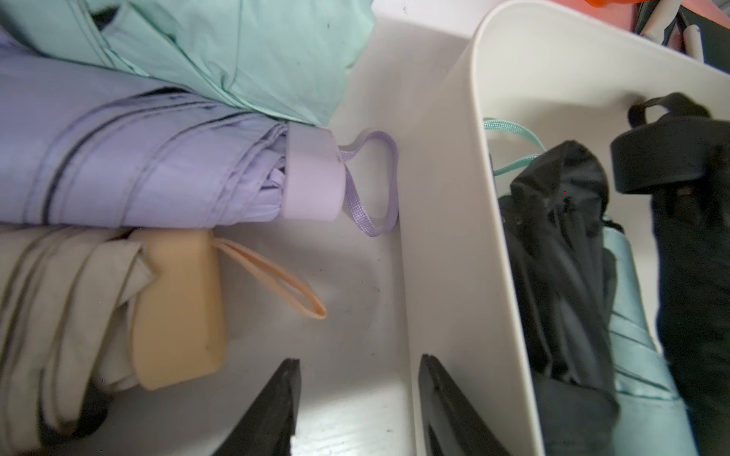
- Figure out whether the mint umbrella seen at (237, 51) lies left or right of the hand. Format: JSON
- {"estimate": "left"}
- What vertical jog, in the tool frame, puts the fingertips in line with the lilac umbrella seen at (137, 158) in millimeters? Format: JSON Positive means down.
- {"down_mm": -71}
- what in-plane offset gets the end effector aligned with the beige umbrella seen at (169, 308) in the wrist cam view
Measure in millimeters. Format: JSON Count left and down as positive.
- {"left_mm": 63, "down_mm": -26}
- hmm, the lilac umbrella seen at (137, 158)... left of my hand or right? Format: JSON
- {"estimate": "left"}
